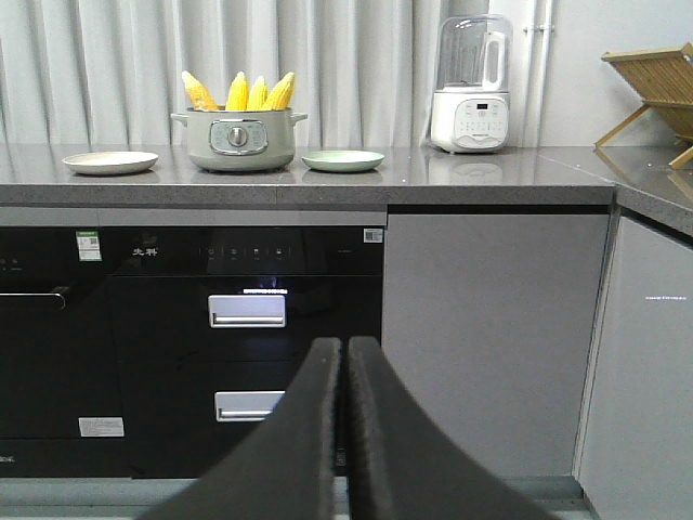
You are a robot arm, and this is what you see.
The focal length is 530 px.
Q: How far does the camera sit from pixel (65, 497)?
(1) 300 millimetres
(2) 637 millimetres
(3) 1350 millimetres
(4) 142 millimetres
A: (3)
Q: Pixel (174, 343) is how far from the camera?
(1) 656 millimetres
(2) 1206 millimetres
A: (2)
Q: Estimate the distance from the camera to pixel (129, 280).
(1) 556 millimetres
(2) 1161 millimetres
A: (2)
